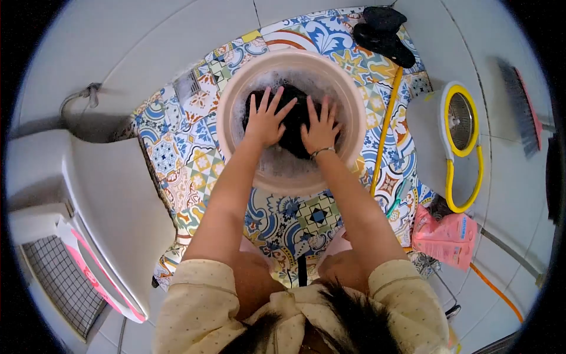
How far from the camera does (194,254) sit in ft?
0.73

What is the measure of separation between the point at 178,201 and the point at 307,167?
1.747 feet

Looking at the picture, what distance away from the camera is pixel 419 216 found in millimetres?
624

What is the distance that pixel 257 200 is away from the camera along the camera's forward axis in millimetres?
648

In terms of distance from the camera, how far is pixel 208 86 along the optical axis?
1.782 ft

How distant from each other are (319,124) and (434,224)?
0.67m

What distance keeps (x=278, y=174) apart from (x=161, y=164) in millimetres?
483

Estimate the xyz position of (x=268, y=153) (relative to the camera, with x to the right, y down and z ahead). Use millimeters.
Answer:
(-42, -72, 511)

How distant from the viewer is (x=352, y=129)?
469 millimetres

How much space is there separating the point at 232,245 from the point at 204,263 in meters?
0.06

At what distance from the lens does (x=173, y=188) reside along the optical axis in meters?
0.64

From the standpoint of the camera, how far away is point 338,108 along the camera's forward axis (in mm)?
481

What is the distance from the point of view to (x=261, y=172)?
529 millimetres

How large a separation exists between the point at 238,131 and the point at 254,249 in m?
0.45

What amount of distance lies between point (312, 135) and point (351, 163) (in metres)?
0.13

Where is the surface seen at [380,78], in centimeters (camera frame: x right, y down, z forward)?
(35.7, -36.5, 52.0)

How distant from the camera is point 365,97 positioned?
544 millimetres

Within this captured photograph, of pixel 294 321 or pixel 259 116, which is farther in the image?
pixel 259 116

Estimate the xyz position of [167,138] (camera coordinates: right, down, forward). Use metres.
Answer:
(-0.446, -0.157, 0.587)
